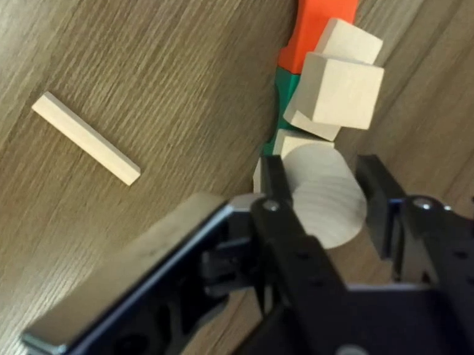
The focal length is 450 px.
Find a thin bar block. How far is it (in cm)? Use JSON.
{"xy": [86, 139], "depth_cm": 25.6}
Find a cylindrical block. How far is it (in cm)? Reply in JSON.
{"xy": [327, 210], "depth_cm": 16.0}
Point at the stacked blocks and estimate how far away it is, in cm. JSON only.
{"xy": [345, 94], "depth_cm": 21.3}
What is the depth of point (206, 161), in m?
0.293
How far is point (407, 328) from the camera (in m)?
0.081
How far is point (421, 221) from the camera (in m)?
0.115
